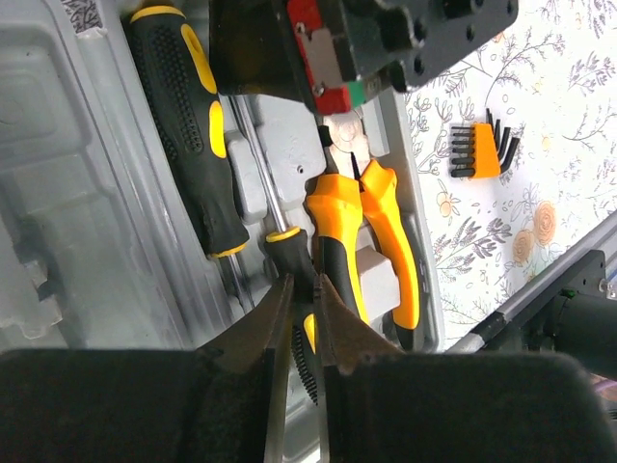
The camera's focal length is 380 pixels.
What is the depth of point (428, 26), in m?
0.062
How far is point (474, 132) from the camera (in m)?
0.244
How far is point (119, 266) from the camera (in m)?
0.126
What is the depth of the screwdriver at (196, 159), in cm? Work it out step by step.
True size ~ 1.8 cm
Edges: (171, 168), (225, 150)
Apparent size = sqrt((225 - 171)**2 + (168 - 150)**2) = 57 px
Depth = focal length * true size / apparent size = 380 * 1.8 / 57 = 12.0 cm
